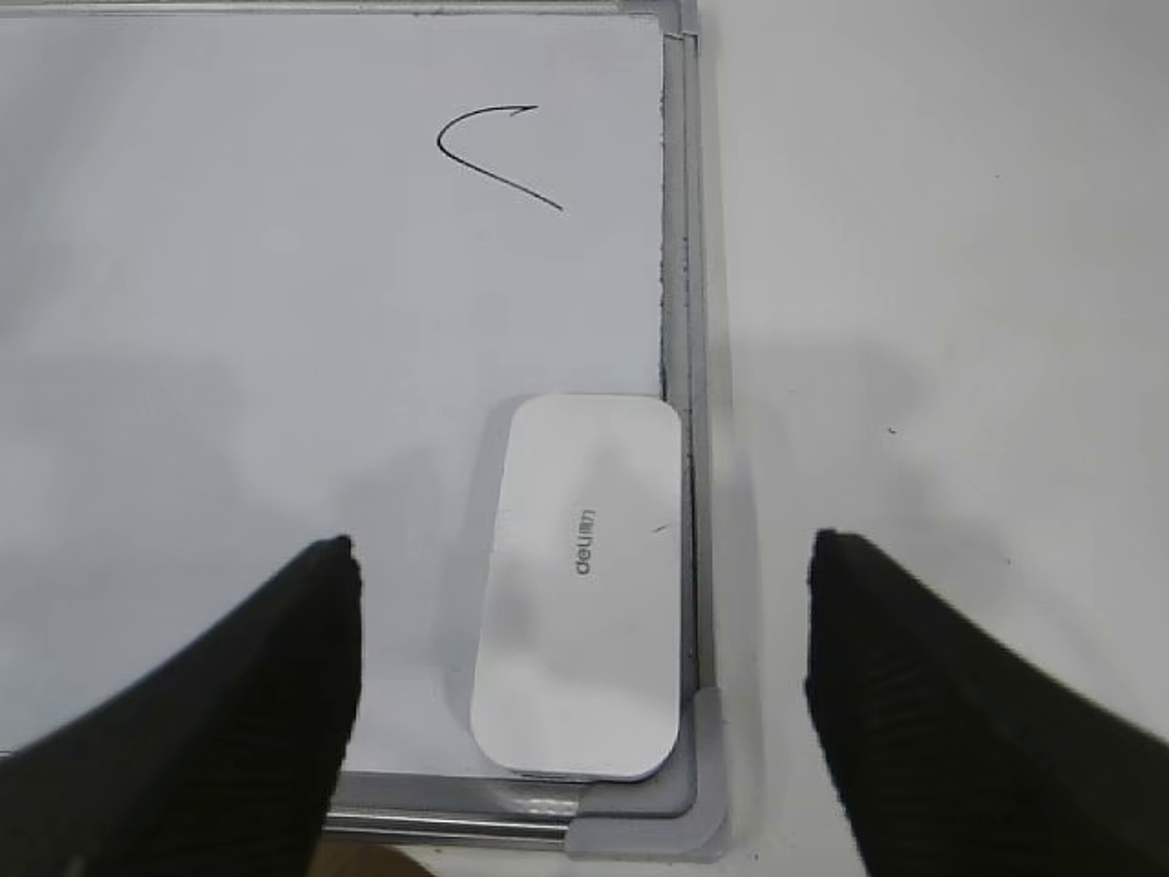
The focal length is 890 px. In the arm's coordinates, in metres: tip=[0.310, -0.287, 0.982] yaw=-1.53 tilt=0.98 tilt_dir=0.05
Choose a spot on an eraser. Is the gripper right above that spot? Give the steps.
Eraser: pixel (579, 589)
Spot straight below the gripper: (579, 796)
Gap right in the picture ≈ 0.001 m
Gap up in the picture ≈ 0.056 m
Picture right, in the arm's axes = (cos(yaw), sin(yaw)) = (cos(-1.53), sin(-1.53)) = (0.041, -0.999)
Picture up, in the arm's axes = (-sin(yaw), cos(yaw)) = (0.999, 0.041)
Move = gap right · picture right + gap up · picture up = 0.001 · (0.041, -0.999) + 0.056 · (0.999, 0.041) = (0.056, 0.001) m
New position = tip + move = (0.310, -0.287) + (0.056, 0.001) = (0.366, -0.286) m
Distance to move = √(0.056² + 0.001²) = 0.056 m
Lined up (within 0.02 m)? 0.056 ≥ 0.02, so no
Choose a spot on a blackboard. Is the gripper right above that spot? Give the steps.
Blackboard: pixel (676, 274)
Spot straight below the gripper: (579, 796)
Gap right in the picture ≈ 0.048 m
Gap up in the picture ≈ 0.217 m
Picture right, in the arm's axes = (cos(yaw), sin(yaw)) = (cos(-1.53), sin(-1.53)) = (0.041, -0.999)
Picture up, in the arm's axes = (-sin(yaw), cos(yaw)) = (0.999, 0.041)
Move = gap right · picture right + gap up · picture up = 0.048 · (0.041, -0.999) + 0.217 · (0.999, 0.041) = (0.219, -0.039) m
New position = tip + move = (0.310, -0.287) + (0.219, -0.039) = (0.529, -0.326) m
Distance to move = √(0.219² + (-0.039)²) = 0.222 m
Lined up (within 0.02 m)? 0.222 ≥ 0.02, so no
